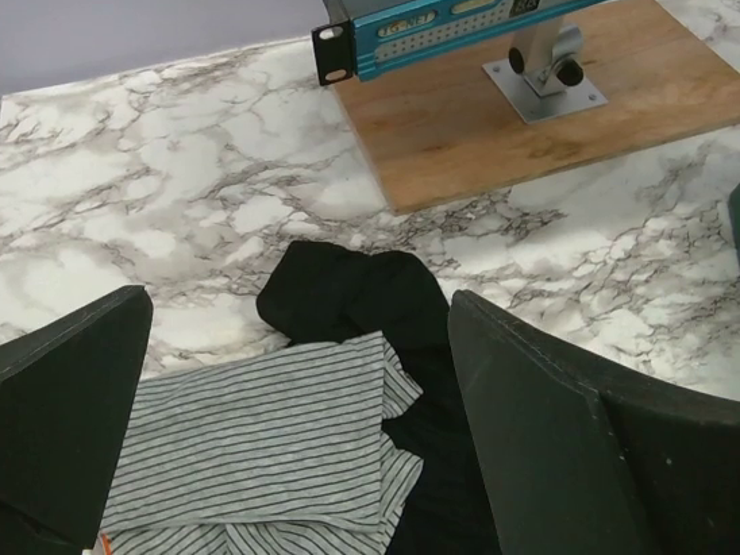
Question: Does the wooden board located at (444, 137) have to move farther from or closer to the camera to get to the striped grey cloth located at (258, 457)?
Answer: closer

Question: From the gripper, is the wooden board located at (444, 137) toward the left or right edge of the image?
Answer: right

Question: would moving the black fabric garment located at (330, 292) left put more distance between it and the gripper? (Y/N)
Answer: N

